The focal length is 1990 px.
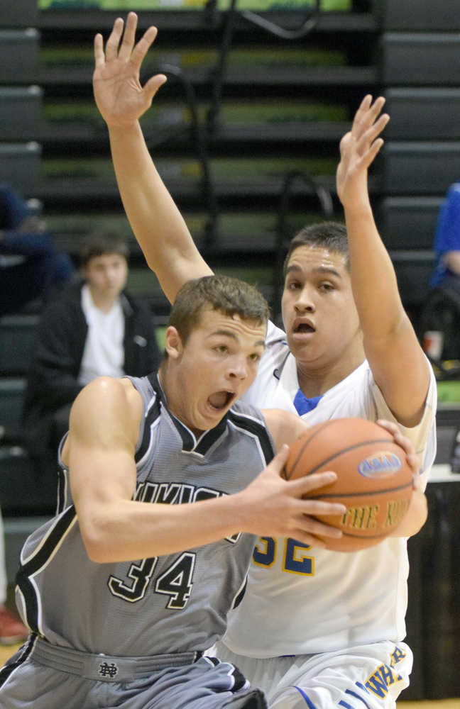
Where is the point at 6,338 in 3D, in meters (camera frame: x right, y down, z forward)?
(-1.50, -0.11, 13.31)

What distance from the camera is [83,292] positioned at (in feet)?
38.5

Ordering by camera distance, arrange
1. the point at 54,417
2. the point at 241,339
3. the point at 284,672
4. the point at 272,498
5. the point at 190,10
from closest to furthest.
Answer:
the point at 272,498, the point at 241,339, the point at 284,672, the point at 54,417, the point at 190,10

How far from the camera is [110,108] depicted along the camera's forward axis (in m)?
5.95

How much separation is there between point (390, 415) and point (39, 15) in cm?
962

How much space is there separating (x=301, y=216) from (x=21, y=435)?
4.33m

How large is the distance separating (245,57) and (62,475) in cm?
1083

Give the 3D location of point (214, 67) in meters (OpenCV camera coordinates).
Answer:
(-0.11, -2.15, 14.91)

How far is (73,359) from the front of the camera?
11.5m

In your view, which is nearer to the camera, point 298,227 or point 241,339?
point 241,339

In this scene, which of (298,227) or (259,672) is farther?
(298,227)

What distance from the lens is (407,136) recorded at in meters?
15.0

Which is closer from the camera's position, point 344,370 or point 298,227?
point 344,370

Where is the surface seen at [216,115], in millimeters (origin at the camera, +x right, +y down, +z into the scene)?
(-100, -1729, 14375)

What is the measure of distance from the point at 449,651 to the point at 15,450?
4.39 m

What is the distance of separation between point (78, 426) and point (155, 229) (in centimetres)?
174

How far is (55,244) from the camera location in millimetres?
14219

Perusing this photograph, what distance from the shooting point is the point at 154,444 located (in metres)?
4.96

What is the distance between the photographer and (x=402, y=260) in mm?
14437

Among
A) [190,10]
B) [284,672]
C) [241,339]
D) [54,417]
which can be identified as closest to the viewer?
[241,339]

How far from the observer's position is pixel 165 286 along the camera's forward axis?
20.9 ft

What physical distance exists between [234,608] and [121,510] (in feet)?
5.13

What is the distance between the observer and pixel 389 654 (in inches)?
221
